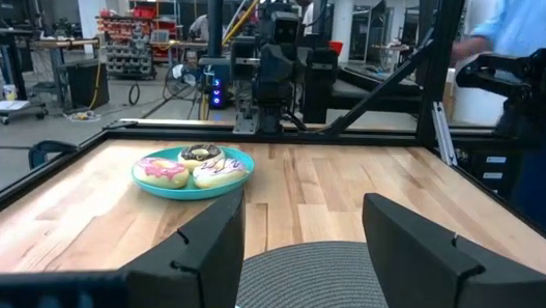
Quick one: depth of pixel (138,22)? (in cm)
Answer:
Approximately 406.5 centimetres.
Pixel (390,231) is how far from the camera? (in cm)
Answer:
Estimated at 8.8 centimetres.
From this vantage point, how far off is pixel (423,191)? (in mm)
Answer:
Roughly 495 millimetres.
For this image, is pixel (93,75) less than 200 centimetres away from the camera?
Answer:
No.
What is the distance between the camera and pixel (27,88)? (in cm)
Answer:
Approximately 340.1 centimetres.
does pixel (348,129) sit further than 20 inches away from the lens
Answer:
Yes.
